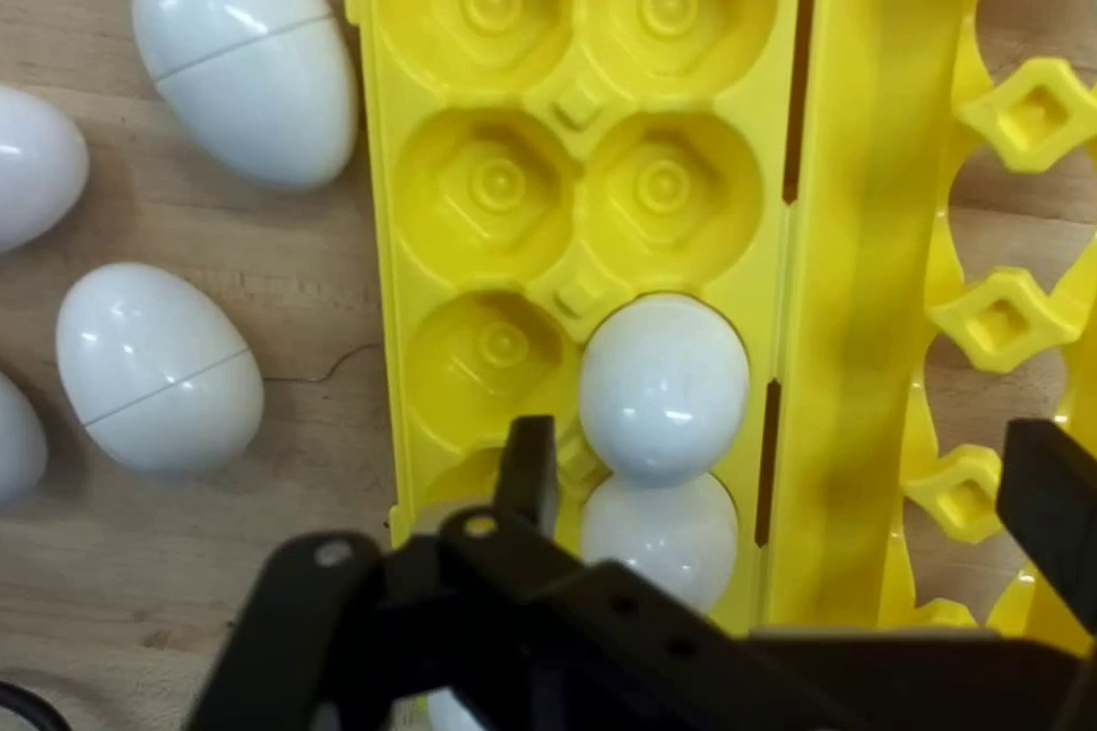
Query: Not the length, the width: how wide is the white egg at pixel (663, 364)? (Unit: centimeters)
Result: Approx. 4.2 cm
